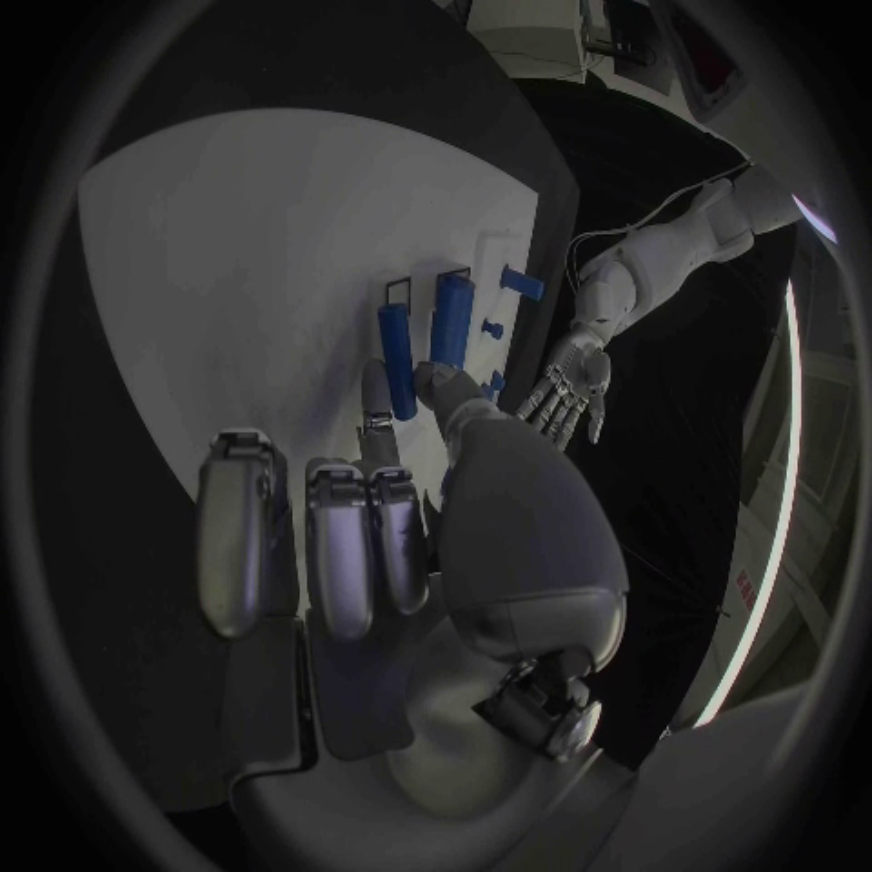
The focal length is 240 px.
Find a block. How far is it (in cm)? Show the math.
Pixel: (449, 315)
Opposite edges: (432, 316), (469, 320)
Apparent span = √((469 − 432)² + (320 − 316)²) = 37 px
Physical span ≈ 2.4 cm
Distance = focal length × physical span / apparent span = 240 × 2.4 / 37 = 15.6 cm
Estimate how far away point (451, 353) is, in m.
0.16
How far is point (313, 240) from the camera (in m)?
0.09
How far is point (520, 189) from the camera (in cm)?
20.5
